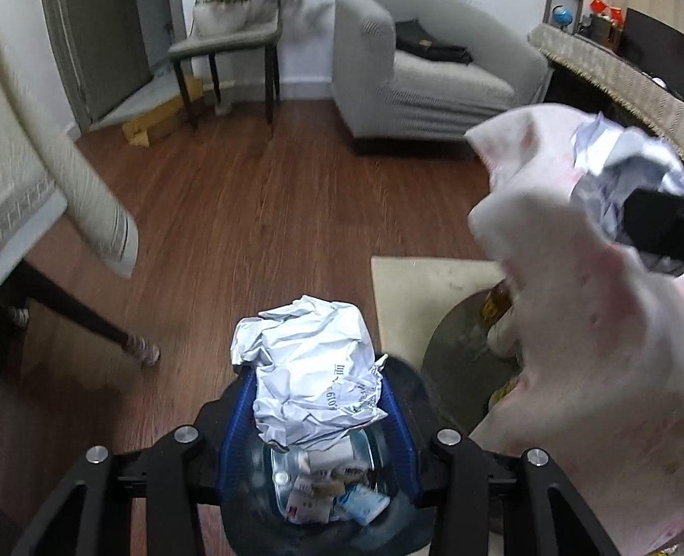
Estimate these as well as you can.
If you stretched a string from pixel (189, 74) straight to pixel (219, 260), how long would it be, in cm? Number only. 124.0
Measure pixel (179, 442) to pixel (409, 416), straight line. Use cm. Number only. 6.6
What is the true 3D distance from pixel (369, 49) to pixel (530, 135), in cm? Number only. 72.6
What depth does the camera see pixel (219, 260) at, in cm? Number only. 75.0
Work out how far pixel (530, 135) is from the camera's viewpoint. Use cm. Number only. 20.9
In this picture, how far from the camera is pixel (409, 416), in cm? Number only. 8.7
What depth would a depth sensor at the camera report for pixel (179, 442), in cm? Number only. 6.4
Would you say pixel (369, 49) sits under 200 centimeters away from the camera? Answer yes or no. yes
